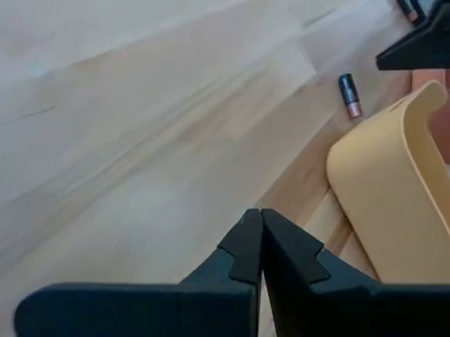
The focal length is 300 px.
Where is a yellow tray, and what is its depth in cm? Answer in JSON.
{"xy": [427, 246], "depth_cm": 21.6}
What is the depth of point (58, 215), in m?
0.143
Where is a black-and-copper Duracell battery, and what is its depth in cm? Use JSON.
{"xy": [345, 80], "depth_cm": 32.7}
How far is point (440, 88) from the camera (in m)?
0.258
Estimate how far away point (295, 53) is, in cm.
29.6
